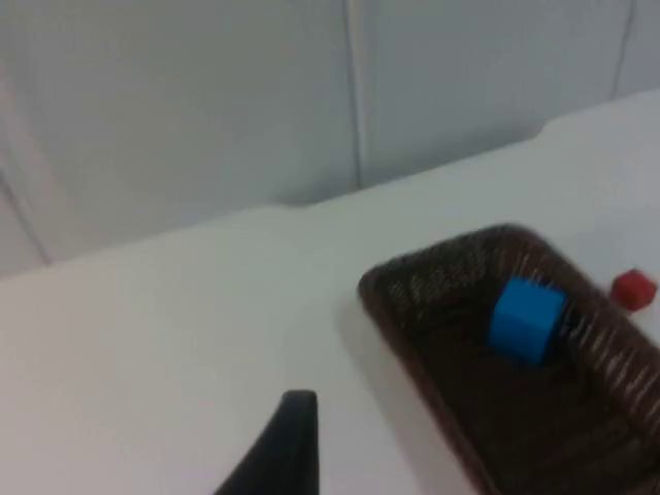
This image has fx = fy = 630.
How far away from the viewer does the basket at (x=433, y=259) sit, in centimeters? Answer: approx. 61.6 cm
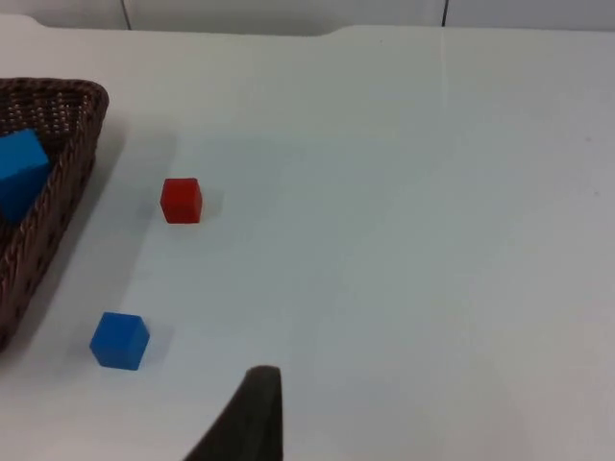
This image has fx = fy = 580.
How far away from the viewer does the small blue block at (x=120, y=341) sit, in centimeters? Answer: approx. 41.4 cm
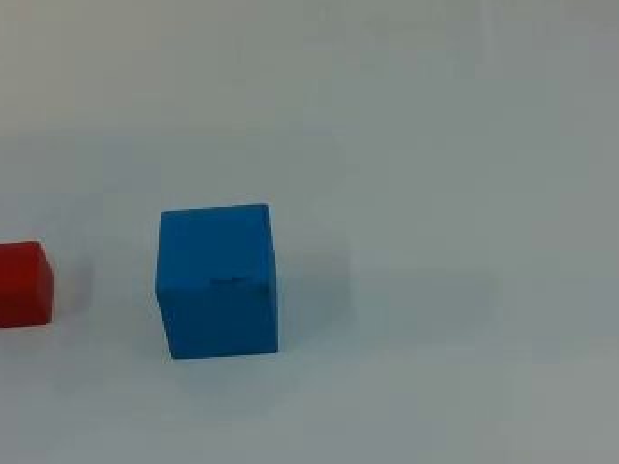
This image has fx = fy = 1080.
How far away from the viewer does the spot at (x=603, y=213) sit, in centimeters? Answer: approx. 55.1 cm
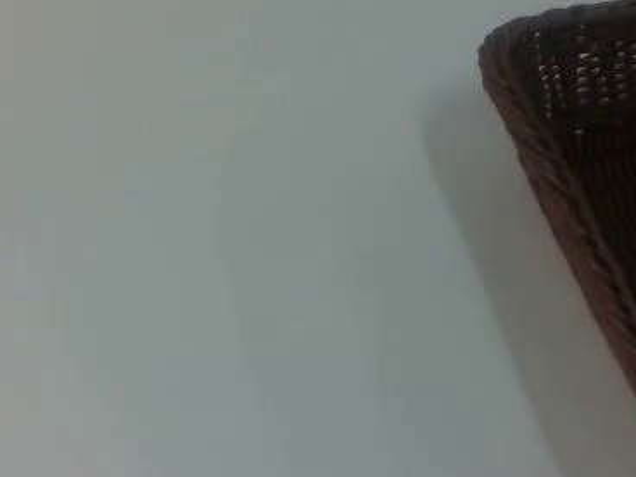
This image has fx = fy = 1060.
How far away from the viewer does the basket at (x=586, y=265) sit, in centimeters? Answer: approx. 45.6 cm
